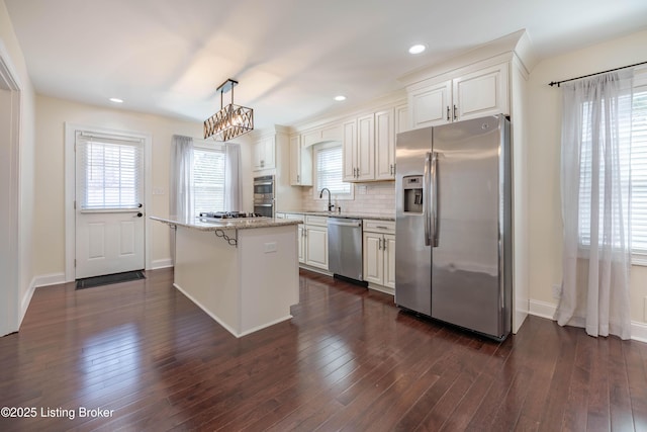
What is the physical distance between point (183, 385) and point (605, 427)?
2.35 metres

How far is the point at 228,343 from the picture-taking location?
234 cm

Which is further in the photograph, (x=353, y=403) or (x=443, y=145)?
(x=443, y=145)

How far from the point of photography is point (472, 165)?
96.0 inches

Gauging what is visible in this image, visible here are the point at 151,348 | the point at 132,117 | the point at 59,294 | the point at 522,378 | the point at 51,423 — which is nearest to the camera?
the point at 51,423

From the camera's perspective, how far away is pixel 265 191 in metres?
5.41

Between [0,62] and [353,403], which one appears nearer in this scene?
[353,403]

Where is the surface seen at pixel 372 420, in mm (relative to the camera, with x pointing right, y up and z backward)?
(260, -1081, -1530)

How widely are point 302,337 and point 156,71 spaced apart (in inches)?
119

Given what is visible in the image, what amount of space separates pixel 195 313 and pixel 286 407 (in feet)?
5.63

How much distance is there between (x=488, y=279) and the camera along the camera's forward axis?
2.38 m

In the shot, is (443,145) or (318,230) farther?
(318,230)

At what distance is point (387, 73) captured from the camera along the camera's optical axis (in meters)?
3.07

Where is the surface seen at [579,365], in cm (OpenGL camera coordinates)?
(180, -105, -203)

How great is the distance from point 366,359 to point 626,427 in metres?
1.40

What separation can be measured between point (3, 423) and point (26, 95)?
3083 millimetres

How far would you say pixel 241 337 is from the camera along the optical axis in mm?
2439

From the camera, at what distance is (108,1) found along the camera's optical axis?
6.47 ft

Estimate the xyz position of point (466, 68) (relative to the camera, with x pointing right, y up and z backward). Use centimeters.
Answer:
(132, 137, -267)

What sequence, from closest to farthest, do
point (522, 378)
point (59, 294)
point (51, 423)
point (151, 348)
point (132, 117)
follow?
1. point (51, 423)
2. point (522, 378)
3. point (151, 348)
4. point (59, 294)
5. point (132, 117)

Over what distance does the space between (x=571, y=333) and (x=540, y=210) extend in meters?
1.12

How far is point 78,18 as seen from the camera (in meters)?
2.18

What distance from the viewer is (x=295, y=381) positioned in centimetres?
185
